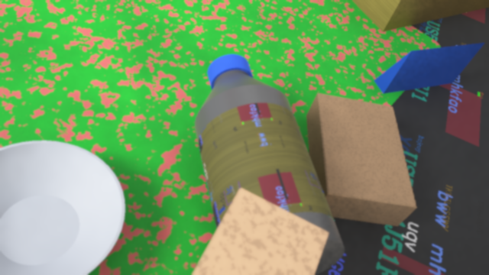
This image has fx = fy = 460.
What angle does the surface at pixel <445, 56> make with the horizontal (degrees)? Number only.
90
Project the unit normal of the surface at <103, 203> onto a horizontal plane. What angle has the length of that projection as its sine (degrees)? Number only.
40
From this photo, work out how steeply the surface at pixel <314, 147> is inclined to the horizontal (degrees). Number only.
90
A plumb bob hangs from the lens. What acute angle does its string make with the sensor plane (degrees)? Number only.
50
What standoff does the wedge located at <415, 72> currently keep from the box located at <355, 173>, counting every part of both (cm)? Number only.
4.4
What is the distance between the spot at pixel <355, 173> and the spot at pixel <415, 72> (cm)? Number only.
13.9
